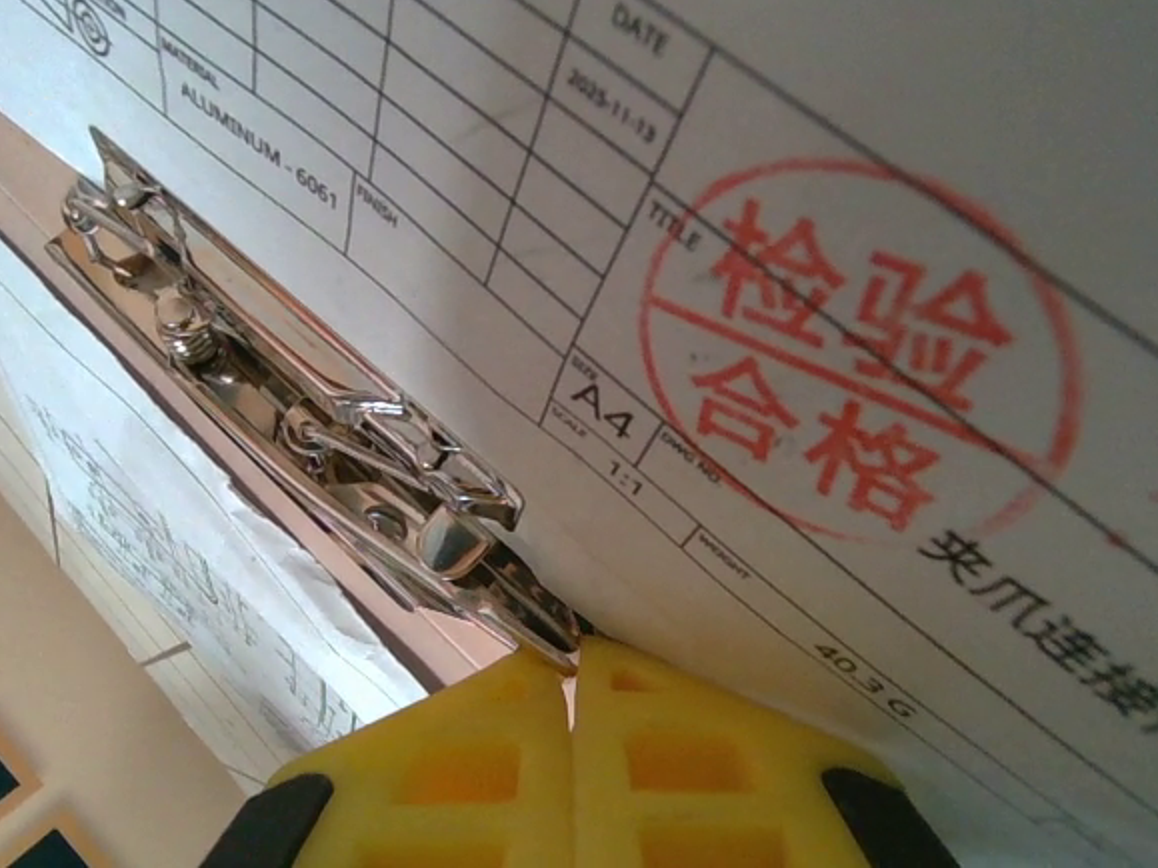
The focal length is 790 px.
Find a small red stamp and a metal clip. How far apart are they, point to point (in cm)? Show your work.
Small red stamp: at (857, 357), depth ~ 4.6 cm
Metal clip: at (421, 509), depth ~ 9.4 cm
Offset in the image plane ~ 3.7 cm
Depth offset = 9.4 - 4.6 = 4.8 cm
Straight-line distance = sqrt(offset in the image plane**2 + depth offset**2) = sqrt(3.7**2 + 4.8**2) = 6.1 cm
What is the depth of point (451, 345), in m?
0.072
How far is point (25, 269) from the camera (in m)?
0.162
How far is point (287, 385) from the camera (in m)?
0.101
